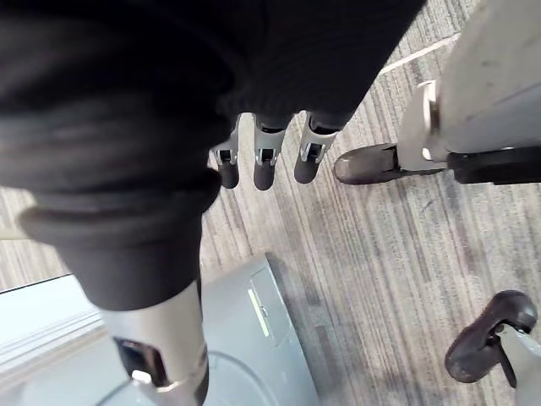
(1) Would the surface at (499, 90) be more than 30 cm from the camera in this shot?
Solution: No.
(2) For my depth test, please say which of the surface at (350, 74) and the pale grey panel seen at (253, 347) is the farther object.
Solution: The more distant is the pale grey panel seen at (253, 347).
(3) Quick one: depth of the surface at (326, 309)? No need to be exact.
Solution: It's 56 cm away.
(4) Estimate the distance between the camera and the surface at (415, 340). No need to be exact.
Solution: About 50 cm.
